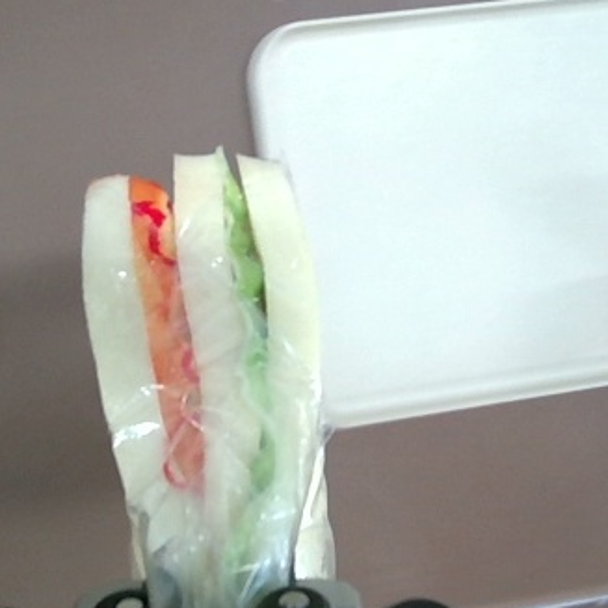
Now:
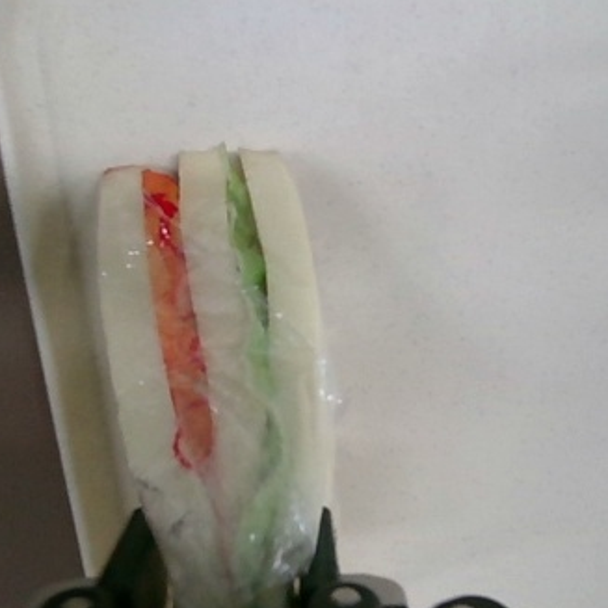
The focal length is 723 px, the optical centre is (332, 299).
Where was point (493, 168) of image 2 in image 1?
[453, 126]
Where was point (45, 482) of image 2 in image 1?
hidden
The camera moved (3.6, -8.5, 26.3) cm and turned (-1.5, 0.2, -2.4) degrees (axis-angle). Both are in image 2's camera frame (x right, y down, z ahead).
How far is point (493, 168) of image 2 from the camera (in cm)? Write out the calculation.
Same point in image 1: (453, 126)
Lens distortion: small
Corrected for the turn = (453, 126) rotated by (1.5, -0.2, 2.4) degrees = (459, 111)
Shift in y = 111 - 168 = -57 px
Pixels from centre = 111 - 299 = -188 px
Depth = (focal length · move down - pixels from centre · move ahead) / shift = (723 · (-8.5) - (-188) · 26.3) / (-57) = (-6145.5 - (-4944.4)) / (-57) = -1201.1 / (-57) = 21.1 cm
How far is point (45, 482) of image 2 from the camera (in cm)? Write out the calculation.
Same point in image 1: hidden, so can't triangulate
Depth by eye ≈ 21.8 cm
